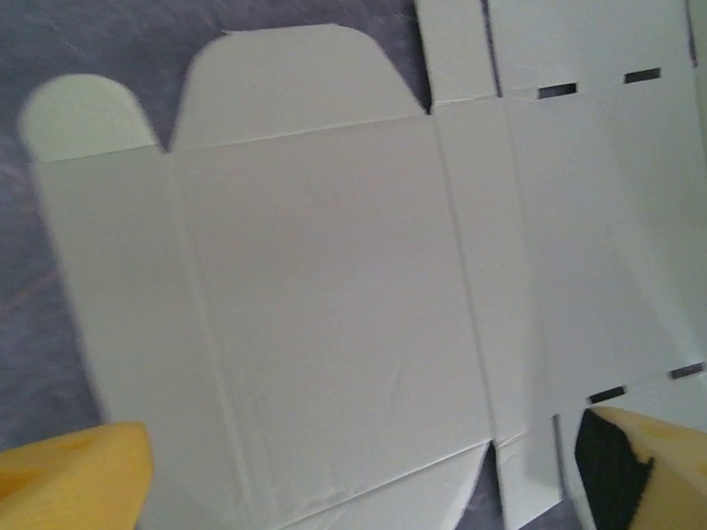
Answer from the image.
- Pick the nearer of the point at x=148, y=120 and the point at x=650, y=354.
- The point at x=148, y=120
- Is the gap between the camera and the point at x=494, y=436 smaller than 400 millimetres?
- Yep
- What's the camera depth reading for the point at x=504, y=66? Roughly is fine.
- 201 millimetres
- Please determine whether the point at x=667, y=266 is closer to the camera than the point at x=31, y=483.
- Nope
